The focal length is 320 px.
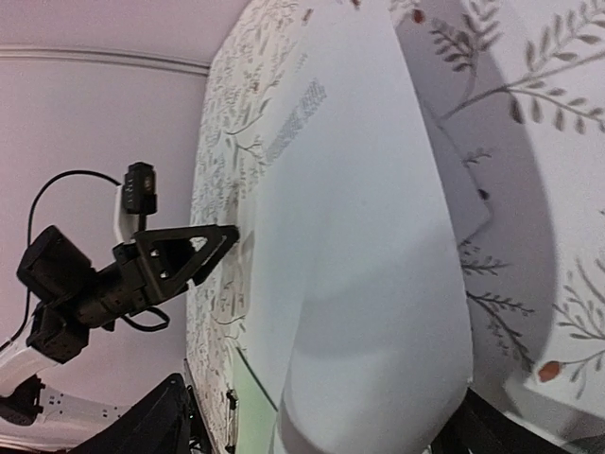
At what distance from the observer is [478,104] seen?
9.7cm

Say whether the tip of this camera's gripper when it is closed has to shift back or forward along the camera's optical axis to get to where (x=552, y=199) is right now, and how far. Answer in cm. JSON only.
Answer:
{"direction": "back", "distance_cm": 1.9}

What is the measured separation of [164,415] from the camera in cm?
7.4

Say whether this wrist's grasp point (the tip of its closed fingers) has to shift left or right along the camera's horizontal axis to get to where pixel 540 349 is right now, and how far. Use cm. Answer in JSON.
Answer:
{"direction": "right", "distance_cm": 6.8}

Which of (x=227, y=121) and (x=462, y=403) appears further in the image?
(x=227, y=121)

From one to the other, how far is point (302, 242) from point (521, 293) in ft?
0.471

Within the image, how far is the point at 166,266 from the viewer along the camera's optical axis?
0.890ft

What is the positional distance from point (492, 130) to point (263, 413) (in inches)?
11.00

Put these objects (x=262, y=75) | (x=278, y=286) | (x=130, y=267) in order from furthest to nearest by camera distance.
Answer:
(x=262, y=75), (x=130, y=267), (x=278, y=286)

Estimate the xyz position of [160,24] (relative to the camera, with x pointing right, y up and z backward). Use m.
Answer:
(-0.269, 0.377, -0.482)

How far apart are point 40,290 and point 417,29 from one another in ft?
1.266

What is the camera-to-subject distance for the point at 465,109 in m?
0.103

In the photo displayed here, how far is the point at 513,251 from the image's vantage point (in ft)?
0.280

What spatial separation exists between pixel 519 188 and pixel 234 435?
0.402 meters

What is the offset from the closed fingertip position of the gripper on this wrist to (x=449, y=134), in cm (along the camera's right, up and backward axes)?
(5.3, 8.7, -1.7)

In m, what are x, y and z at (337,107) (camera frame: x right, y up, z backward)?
(0.020, 0.069, -0.180)

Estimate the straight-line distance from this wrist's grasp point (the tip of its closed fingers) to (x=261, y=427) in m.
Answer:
0.222

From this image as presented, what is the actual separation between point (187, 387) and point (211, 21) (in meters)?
0.767

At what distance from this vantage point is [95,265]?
630mm

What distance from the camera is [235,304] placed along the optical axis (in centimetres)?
33.9

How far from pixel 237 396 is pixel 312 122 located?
0.989ft

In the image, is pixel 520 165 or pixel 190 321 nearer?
pixel 520 165

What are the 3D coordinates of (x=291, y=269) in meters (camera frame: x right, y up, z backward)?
(-0.009, -0.030, -0.222)

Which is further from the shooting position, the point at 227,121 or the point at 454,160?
the point at 227,121

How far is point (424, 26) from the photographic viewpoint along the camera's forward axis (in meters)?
0.118

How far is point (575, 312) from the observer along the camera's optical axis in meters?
0.065

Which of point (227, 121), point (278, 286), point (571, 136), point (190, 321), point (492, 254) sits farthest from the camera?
point (190, 321)
